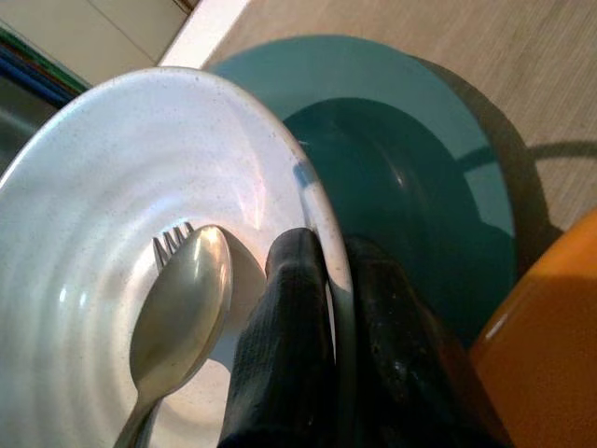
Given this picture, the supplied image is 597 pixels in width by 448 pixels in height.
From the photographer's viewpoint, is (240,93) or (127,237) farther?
(127,237)

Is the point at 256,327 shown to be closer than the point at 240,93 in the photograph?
Yes

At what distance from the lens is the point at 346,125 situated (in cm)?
16.1

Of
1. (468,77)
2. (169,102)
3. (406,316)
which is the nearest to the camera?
(406,316)

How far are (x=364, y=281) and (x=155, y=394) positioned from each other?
100 millimetres

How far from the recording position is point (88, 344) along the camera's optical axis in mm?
159

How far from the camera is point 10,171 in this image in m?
0.139

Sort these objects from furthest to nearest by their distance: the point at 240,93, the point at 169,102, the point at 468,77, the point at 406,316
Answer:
the point at 468,77 → the point at 169,102 → the point at 240,93 → the point at 406,316

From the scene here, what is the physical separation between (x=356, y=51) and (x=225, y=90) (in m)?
0.085

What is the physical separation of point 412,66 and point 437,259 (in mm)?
75

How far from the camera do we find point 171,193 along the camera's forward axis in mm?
154

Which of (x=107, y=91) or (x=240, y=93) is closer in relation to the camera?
(x=240, y=93)

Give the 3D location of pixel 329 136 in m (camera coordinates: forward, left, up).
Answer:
(0.168, -0.014, 0.037)

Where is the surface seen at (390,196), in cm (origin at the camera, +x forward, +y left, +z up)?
(14.5, -3.5, 0.9)

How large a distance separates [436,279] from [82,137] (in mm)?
136

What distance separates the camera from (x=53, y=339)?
15.6 cm

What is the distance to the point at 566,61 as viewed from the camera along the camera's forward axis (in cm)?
14.3

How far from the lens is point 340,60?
16.5 cm

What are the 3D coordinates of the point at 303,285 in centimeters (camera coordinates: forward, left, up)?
(6.9, -0.1, -1.2)

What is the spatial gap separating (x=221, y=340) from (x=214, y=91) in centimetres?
8.4

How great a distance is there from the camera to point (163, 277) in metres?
0.146

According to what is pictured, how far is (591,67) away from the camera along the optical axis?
138 millimetres

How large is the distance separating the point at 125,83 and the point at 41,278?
9.2 cm
